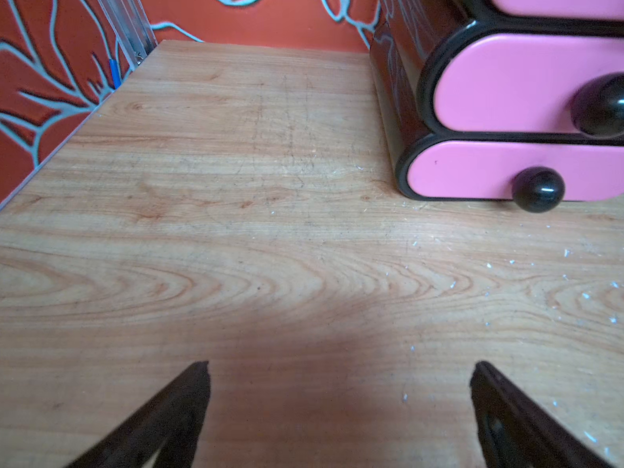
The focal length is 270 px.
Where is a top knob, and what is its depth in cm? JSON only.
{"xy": [611, 102], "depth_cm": 13.4}
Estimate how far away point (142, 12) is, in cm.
37.2
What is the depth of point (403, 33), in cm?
19.5
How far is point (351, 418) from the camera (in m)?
0.133
